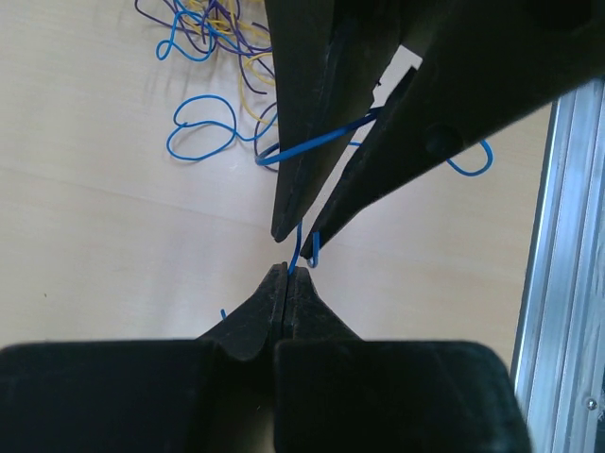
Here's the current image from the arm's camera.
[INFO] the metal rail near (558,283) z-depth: 0.343 m
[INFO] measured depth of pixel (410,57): 0.330 m
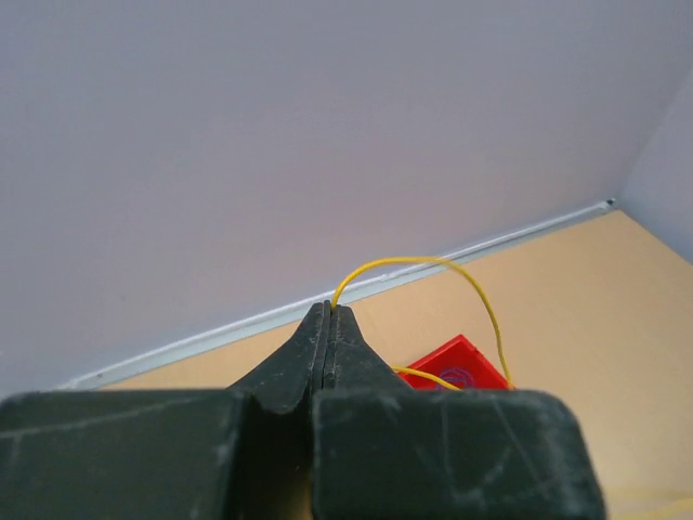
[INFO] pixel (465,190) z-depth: 0.705 m
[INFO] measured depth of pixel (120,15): 0.360 m
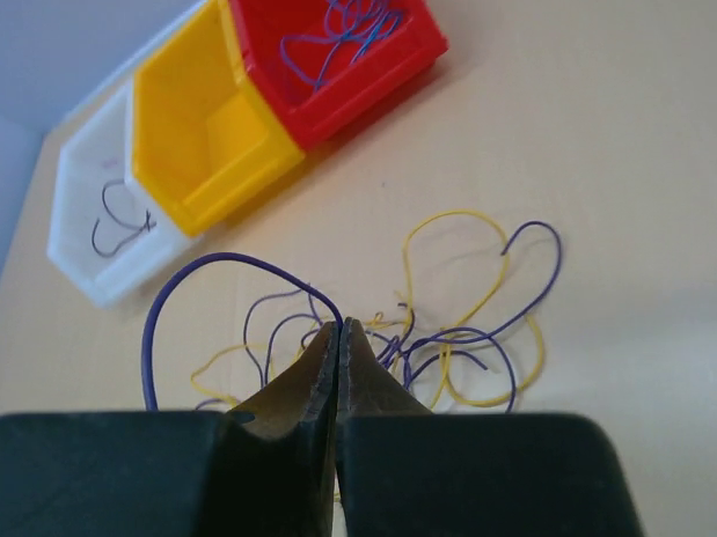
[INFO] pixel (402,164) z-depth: 0.307 m
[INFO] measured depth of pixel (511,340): 0.227 m
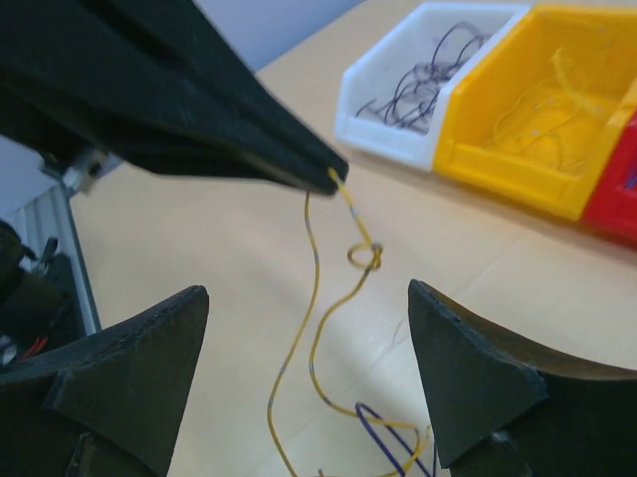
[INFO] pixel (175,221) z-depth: 0.461 m
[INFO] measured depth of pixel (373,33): 0.591 m
